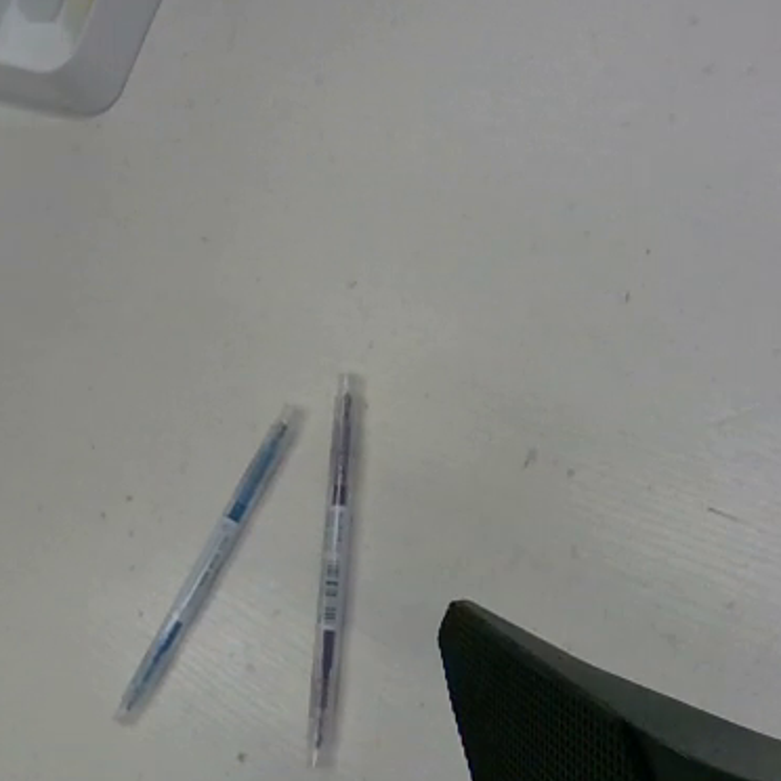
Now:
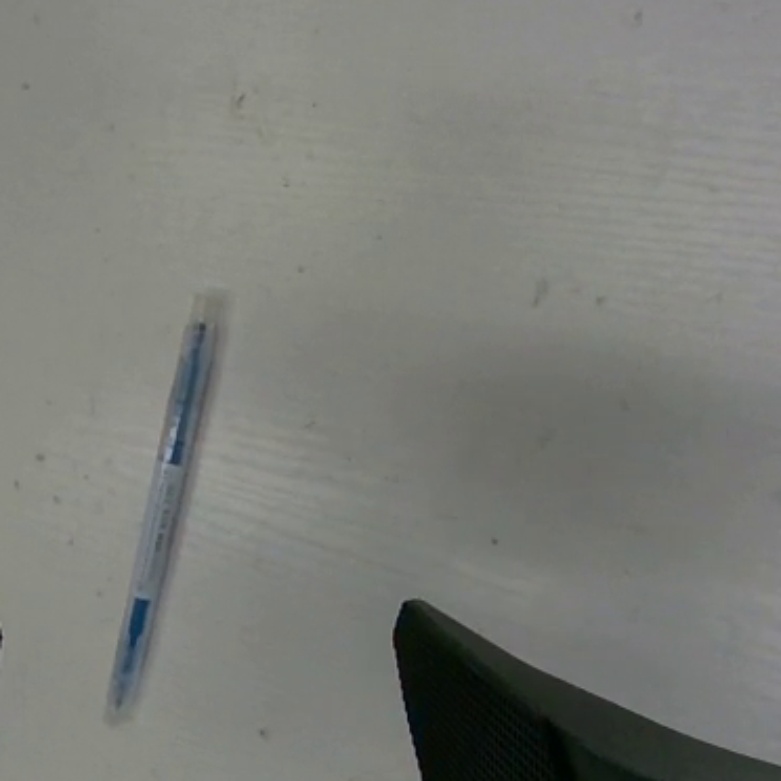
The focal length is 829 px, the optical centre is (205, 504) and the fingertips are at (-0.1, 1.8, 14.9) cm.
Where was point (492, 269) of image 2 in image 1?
[501, 435]
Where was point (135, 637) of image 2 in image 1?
[161, 652]
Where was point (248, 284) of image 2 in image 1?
[326, 407]
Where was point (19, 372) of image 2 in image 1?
[135, 431]
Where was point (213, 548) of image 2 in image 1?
[243, 595]
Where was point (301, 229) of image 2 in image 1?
[374, 379]
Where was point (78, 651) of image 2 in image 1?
[110, 656]
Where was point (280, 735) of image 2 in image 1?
[255, 761]
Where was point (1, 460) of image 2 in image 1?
[95, 495]
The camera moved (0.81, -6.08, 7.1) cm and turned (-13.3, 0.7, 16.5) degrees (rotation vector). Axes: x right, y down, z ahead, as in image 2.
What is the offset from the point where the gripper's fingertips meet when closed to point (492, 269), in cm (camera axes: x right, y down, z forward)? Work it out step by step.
Same point in image 1: (501, 435)
Lens distortion: small
Corrected for the turn = (501, 435) rotated by (13.3, -0.7, -16.5) degrees = (445, 150)
Disparity in y = 150 − 269 = -119 px
Pixels from centre = 150 − 504 = -354 px
Depth = (focal length × move down − pixels from centre × move ahead) ÷ disparity = (829 × (-6.08) − (-354) × 7.1) ÷ (-119) = (-5040.32 − (-2513.4)) ÷ (-119) = -2526.92 ÷ (-119) = 21.2 cm
Right of the camera = (x − centre x) × depth ÷ focal length = (492 − 205) × 21.2 ÷ 829 = 7.3 cm
Down from the camera = (y − centre y) × depth ÷ focal length = (269 − 504) × 21.2 ÷ 829 = -6.0 cm
From the fingertips = (right, down, depth) − fingertips = (7.3, -6.0, 21.2) − (-0.1, 1.8, 14.9) = (7.4, -7.8, 6.3) cm
Between the fingers? no
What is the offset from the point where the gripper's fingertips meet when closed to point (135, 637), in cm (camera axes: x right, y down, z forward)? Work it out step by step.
Same point in image 1: (161, 652)
Lens distortion: small
Corrected for the turn = (161, 652) rotated by (13.3, -0.7, -16.5) degrees = (168, 468)
Disparity in y = 468 − 637 = -169 px
Pixels from centre = 468 − 504 = -36 px
Depth = (focal length × move down − pixels from centre × move ahead) ÷ disparity = (829 × (-6.08) − (-36) × 7.1) ÷ (-169) = (-5040.32 − (-255.6)) ÷ (-169) = -4784.72 ÷ (-169) = 28.3 cm
Right of the camera = (x − centre x) × depth ÷ focal length = (135 − 205) × 28.3 ÷ 829 = -2.4 cm
Down from the camera = (y − centre y) × depth ÷ focal length = (637 − 504) × 28.3 ÷ 829 = 4.5 cm
From the fingertips = (right, down, depth) − fingertips = (-2.4, 4.5, 28.3) − (-0.1, 1.8, 14.9) = (-2.3, 2.7, 13.4) cm
Between the fingers? no
